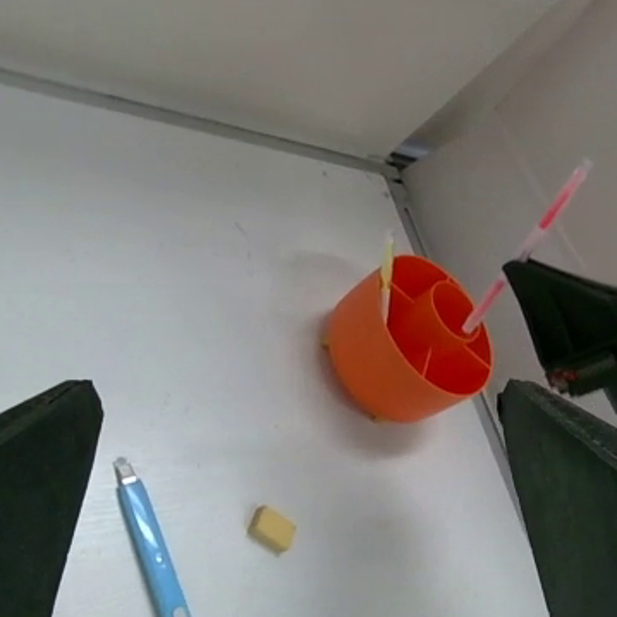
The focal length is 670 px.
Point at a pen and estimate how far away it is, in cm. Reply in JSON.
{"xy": [174, 616], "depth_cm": 43.4}
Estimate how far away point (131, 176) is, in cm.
60.7
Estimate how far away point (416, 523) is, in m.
0.62
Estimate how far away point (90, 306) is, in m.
0.52
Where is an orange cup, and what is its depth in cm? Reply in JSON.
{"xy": [408, 366], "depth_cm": 57.6}
